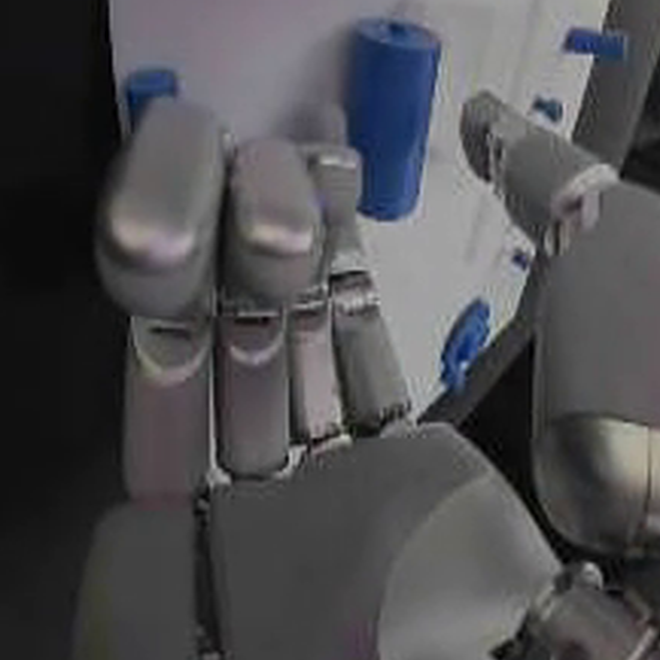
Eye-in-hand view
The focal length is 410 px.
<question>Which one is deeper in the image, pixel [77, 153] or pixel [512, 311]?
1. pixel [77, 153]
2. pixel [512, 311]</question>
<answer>2. pixel [512, 311]</answer>
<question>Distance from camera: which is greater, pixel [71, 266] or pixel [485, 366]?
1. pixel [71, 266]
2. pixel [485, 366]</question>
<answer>2. pixel [485, 366]</answer>
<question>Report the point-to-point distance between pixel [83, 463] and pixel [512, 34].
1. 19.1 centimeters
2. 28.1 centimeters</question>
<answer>2. 28.1 centimeters</answer>
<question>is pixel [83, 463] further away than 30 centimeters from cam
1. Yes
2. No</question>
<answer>2. No</answer>
